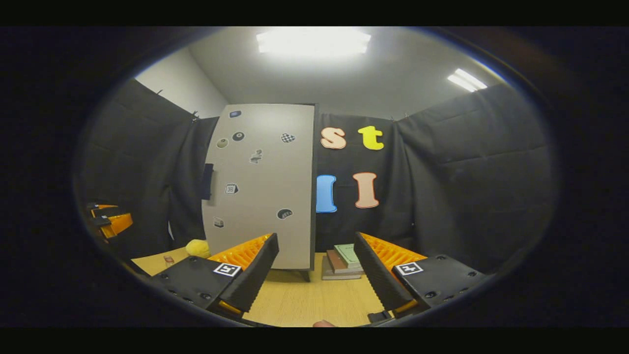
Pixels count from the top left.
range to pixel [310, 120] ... 18.7 in.
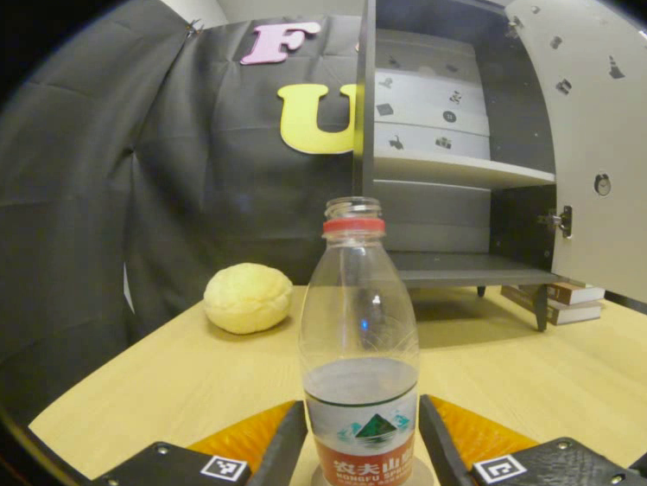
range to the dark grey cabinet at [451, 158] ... 14.1 in.
